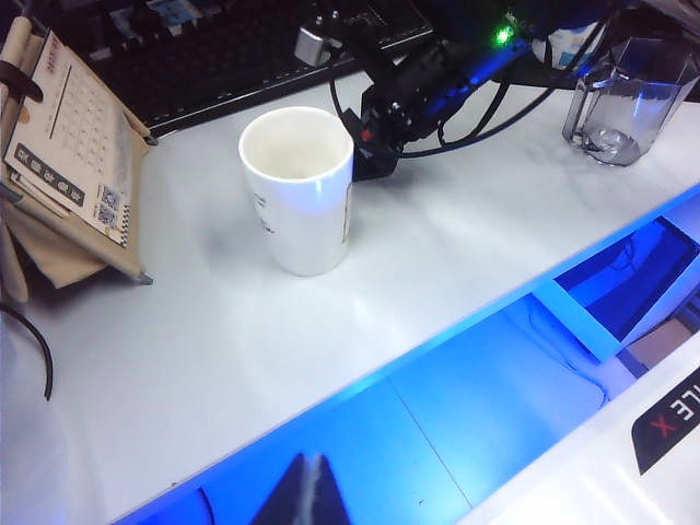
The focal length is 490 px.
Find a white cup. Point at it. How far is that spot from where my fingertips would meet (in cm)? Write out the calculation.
Where the fingertips would meet: at (310, 462), depth: about 9.5 cm
White cup: at (295, 150), depth: about 39.4 cm
Forward = object depth - fingertip depth = 39.4 - 9.5 = 29.9 cm
Right of the fingertips: about -4.1 cm
Down from the fingertips: about -12.8 cm
Straight-line distance = sqrt(forward^2 + right^2 + down^2) = sqrt(29.9^2 + (-4.1)^2 + (-12.8)^2) = 32.8 cm
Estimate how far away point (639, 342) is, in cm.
121.6
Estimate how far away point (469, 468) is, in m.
1.056
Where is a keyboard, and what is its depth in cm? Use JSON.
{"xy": [226, 60], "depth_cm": 57.1}
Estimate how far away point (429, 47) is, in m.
0.382
